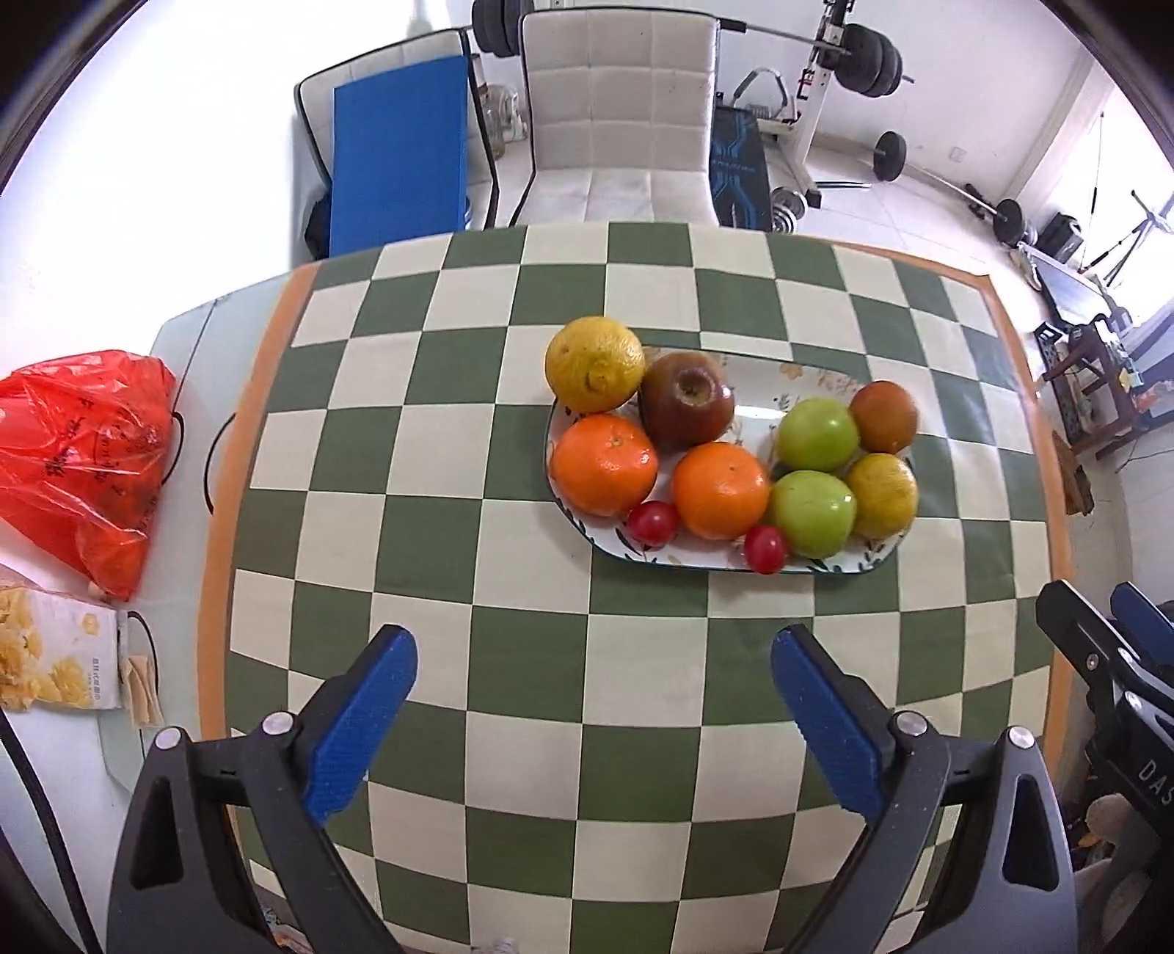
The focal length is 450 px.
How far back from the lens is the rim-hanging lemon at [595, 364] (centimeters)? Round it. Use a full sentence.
The rim-hanging lemon at [595, 364] sits 25 centimeters from the camera.
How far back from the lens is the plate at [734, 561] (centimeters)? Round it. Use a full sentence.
The plate at [734, 561] sits 27 centimeters from the camera.
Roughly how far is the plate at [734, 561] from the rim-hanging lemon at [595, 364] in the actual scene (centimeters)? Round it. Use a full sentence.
The vector from the plate at [734, 561] to the rim-hanging lemon at [595, 364] has a length of 15 centimeters.
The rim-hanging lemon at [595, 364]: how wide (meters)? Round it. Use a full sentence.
The rim-hanging lemon at [595, 364] is approximately 0.06 meters in width.
